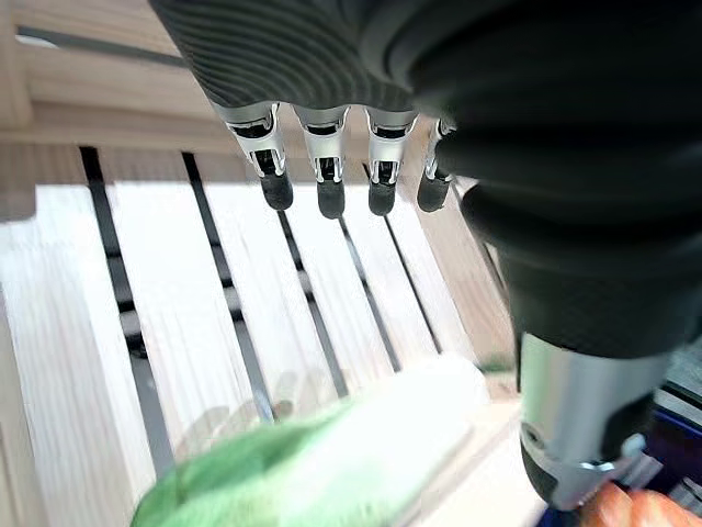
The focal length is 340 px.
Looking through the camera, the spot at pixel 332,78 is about 74 millimetres away.
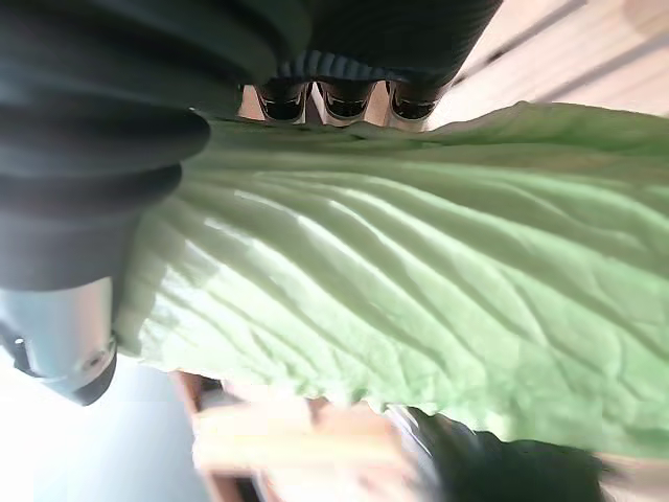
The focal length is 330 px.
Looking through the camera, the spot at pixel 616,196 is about 81 millimetres away.
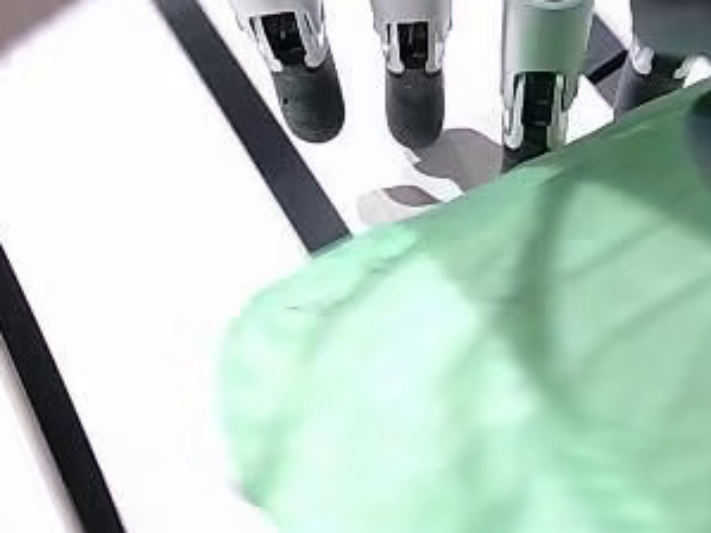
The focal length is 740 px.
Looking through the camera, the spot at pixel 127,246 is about 213 millimetres away.
